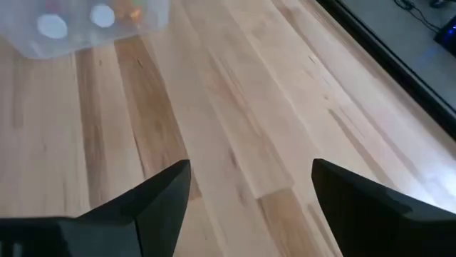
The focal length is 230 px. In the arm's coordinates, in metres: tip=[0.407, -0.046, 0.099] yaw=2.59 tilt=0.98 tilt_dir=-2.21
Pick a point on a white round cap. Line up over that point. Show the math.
White round cap: pixel (53, 28)
Going straight down, the gripper lands at: (228, 222)
Error right in the picture ≈ -0.193 m
Error up in the picture ≈ 0.171 m
Picture right, in the arm's axes = (cos(yaw), sin(yaw)) = (cos(2.59), sin(2.59)) = (-0.852, 0.524)
Picture up, in the arm's axes = (-sin(yaw), cos(yaw)) = (-0.524, -0.852)
Move = error right × picture right + error up × picture up = -0.193 × (-0.852, 0.524) + 0.171 × (-0.524, -0.852) = (0.075, -0.247) m
Target = tip + move = (0.407, -0.046) + (0.075, -0.247) = (0.482, -0.293) m
Distance to move = √(0.075² + (-0.247)²) = 0.258 m
Lined up to begin with (within 0.02 m)? 0.258 ≥ 0.02, so no
